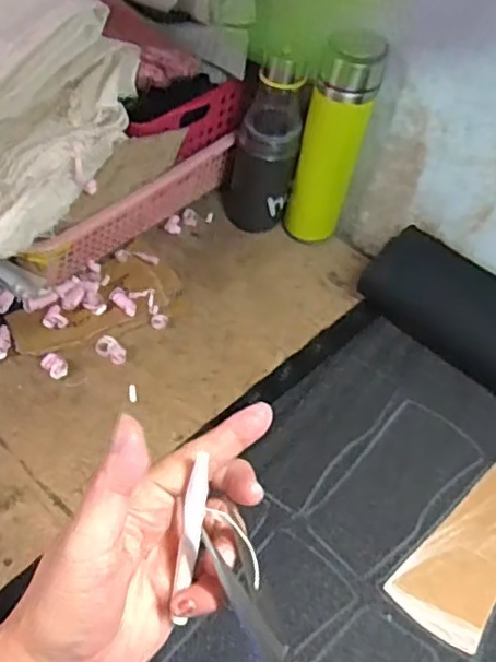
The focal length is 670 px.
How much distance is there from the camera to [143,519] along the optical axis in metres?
0.268

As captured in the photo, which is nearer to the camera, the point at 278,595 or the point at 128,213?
the point at 278,595

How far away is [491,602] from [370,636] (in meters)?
0.111

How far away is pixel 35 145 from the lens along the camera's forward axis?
62.2 centimetres

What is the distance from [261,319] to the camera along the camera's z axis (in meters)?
0.775

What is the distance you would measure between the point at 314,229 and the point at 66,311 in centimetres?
31.9

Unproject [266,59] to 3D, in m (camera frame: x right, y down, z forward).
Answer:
(0.013, -0.268, 0.723)

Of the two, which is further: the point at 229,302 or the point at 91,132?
the point at 229,302

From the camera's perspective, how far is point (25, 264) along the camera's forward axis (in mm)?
689

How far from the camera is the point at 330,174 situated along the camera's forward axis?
79.1 cm

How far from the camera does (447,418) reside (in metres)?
0.709

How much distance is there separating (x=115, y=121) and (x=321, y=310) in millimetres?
306

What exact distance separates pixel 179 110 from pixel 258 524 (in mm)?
443

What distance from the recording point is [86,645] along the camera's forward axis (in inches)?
9.46

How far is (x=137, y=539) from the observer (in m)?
0.263

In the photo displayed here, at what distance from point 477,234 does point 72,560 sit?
0.640 meters

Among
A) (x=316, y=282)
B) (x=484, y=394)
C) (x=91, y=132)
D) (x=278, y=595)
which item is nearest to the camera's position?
(x=278, y=595)

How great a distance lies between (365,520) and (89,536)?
444mm

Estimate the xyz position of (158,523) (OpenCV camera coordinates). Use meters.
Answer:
(-0.037, 0.081, 0.273)

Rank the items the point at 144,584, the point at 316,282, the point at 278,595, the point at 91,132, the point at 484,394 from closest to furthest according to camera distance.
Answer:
the point at 144,584 < the point at 278,595 < the point at 91,132 < the point at 484,394 < the point at 316,282

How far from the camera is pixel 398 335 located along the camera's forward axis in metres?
0.776

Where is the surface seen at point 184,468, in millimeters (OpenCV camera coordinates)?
(-27, 57, 274)

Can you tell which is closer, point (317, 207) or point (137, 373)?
point (137, 373)
